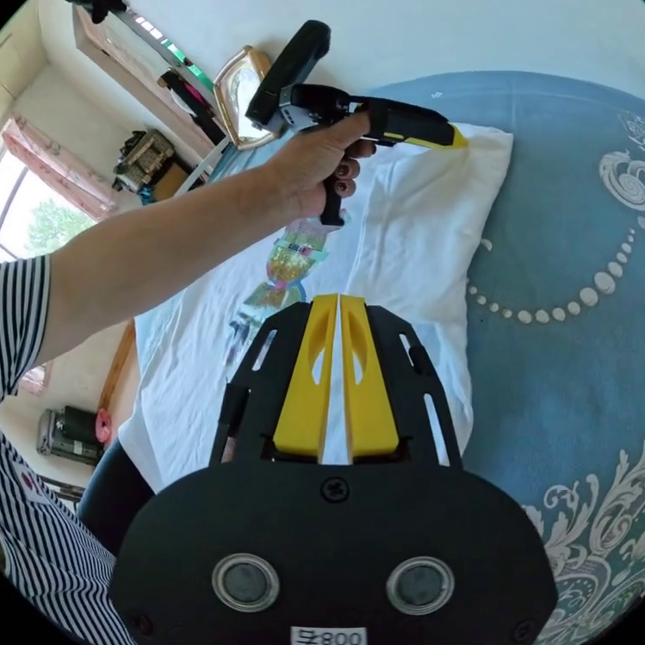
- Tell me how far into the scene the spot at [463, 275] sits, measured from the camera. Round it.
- The spot at [463, 275] appears at a camera distance of 8in.
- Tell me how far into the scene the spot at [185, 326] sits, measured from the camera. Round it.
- The spot at [185, 326] appears at a camera distance of 20in.
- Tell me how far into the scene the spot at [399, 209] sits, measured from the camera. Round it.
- The spot at [399, 209] appears at a camera distance of 10in.
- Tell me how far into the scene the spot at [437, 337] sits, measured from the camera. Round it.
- The spot at [437, 337] appears at a camera distance of 8in.
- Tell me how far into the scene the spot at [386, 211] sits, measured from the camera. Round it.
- The spot at [386, 211] appears at a camera distance of 11in.
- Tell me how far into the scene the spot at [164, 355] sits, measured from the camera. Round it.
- The spot at [164, 355] appears at a camera distance of 20in.
